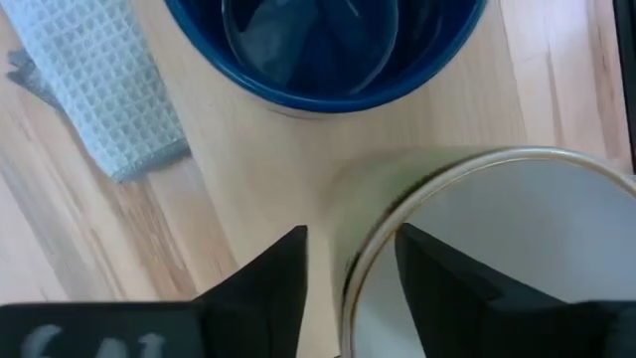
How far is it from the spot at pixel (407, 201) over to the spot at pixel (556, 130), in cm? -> 22.0cm or so.
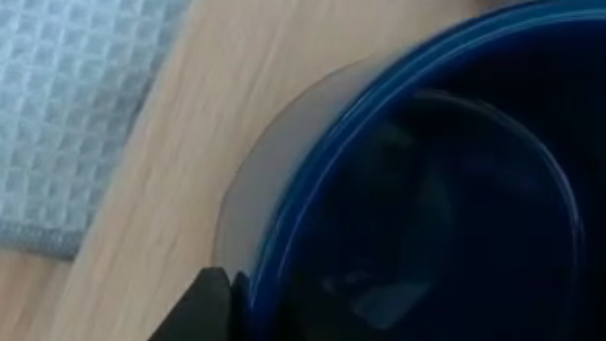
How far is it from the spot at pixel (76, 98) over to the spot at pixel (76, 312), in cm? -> 6.1cm or so.
